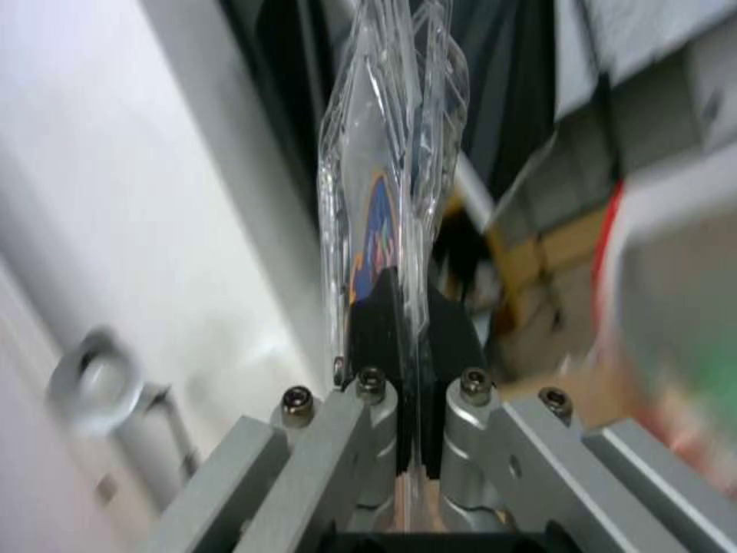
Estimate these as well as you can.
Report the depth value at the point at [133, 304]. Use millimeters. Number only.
928

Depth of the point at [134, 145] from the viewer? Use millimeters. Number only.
777

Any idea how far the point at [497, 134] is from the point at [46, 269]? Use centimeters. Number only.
115.9

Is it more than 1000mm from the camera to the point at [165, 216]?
no

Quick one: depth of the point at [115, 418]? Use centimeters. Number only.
62.7

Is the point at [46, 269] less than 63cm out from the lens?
no

